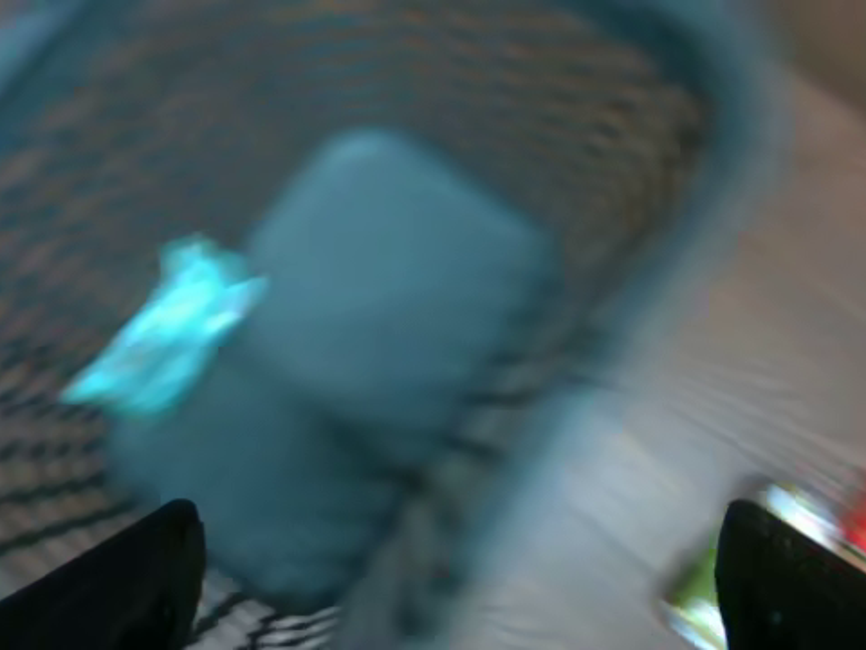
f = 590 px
The pale green packet at pixel (147, 369): how far in front of the fingers, along the direction the hand points?
293 mm.
I need to center on the pale green packet at pixel (147, 369). Shift left or right?
Left.
